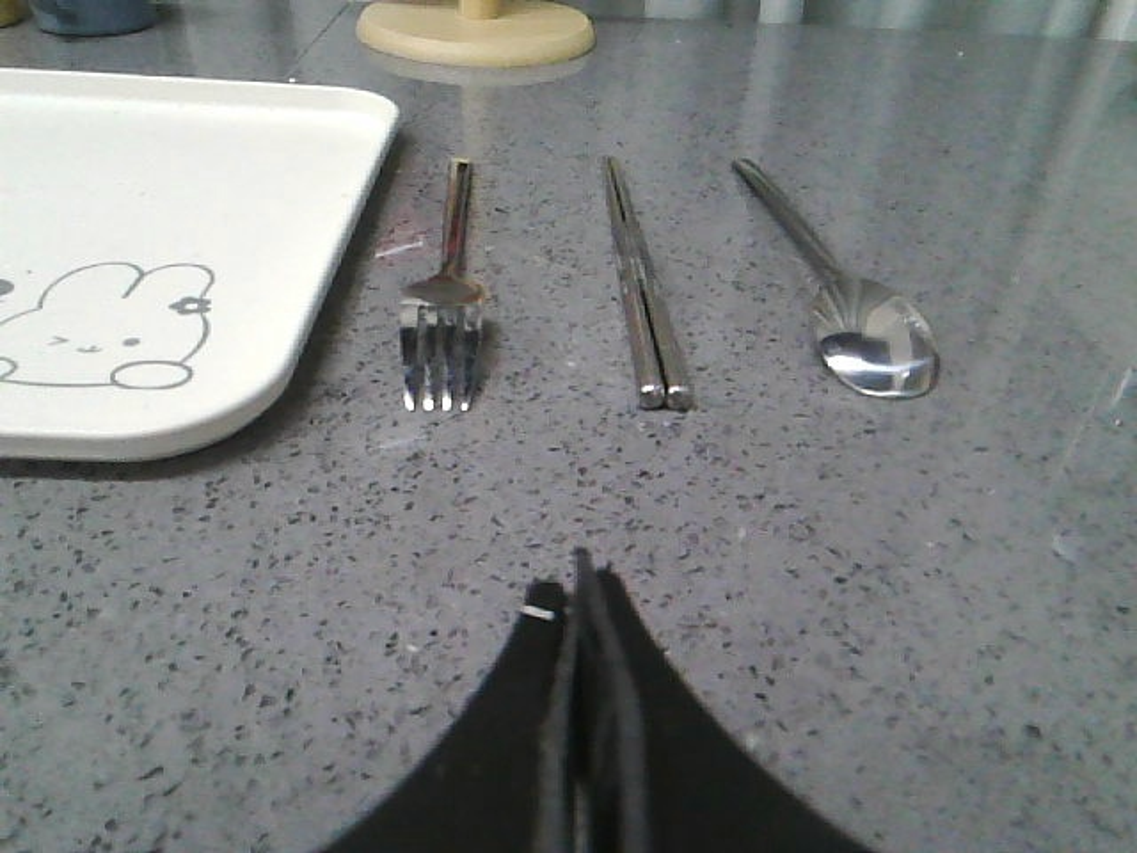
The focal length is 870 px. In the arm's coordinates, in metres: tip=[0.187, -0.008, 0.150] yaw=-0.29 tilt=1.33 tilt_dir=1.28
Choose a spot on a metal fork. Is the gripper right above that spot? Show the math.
Metal fork: at (445, 304)
Spot straight below the gripper: (584, 833)
Error right in the image ≈ -0.037 m
Error up in the image ≈ 0.137 m
Image right, in the arm's axes = (cos(yaw), sin(yaw)) = (cos(-0.29), sin(-0.29)) = (0.958, -0.286)
Image up, in the arm's axes = (-sin(yaw), cos(yaw)) = (0.286, 0.958)
Move = error right * image right + error up * image up = -0.037 * (0.958, -0.286) + 0.137 * (0.286, 0.958) = (0.004, 0.142) m
Target = tip + move = (0.187, -0.008) + (0.004, 0.142) = (0.191, 0.134) m
Length of the move = sqrt(0.004^2 + 0.142^2) = 0.142 m
Lined up (within 0.02 m)? 0.142 >= 0.02, so no
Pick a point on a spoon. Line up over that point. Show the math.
Spoon: at (842, 294)
Spot straight below the gripper: (584, 833)
Error right in the image ≈ 0.090 m
Error up in the image ≈ 0.185 m
Image right, in the arm's axes = (cos(yaw), sin(yaw)) = (cos(-0.29), sin(-0.29)) = (0.958, -0.286)
Image up, in the arm's axes = (-sin(yaw), cos(yaw)) = (0.286, 0.958)
Move = error right * image right + error up * image up = 0.090 * (0.958, -0.286) + 0.185 * (0.286, 0.958) = (0.139, 0.151) m
Target = tip + move = (0.187, -0.008) + (0.139, 0.151) = (0.326, 0.143) m
Length of the move = sqrt(0.139^2 + 0.151^2) = 0.205 m
Lined up to begin with (within 0.02 m)? 0.205 >= 0.02, so no
